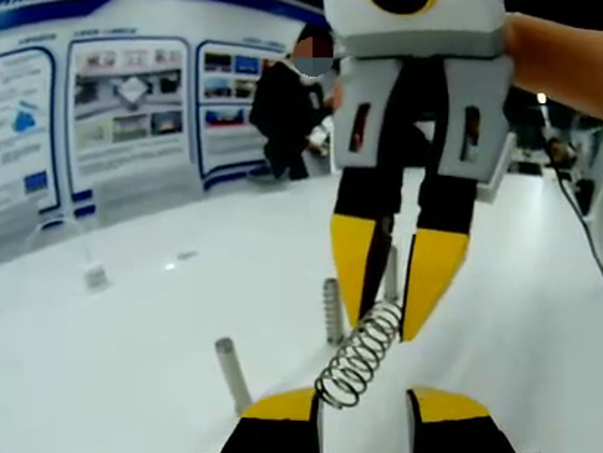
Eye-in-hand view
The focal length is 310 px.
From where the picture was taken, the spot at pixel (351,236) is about 12.7 cm away.
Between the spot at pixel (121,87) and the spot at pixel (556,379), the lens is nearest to the spot at pixel (556,379).
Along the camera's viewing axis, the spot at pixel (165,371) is 22.8 cm out.
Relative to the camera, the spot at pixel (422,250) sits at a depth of 11.0 cm.
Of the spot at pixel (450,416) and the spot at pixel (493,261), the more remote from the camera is the spot at pixel (493,261).
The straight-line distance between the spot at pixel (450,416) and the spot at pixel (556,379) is 16.9 cm.
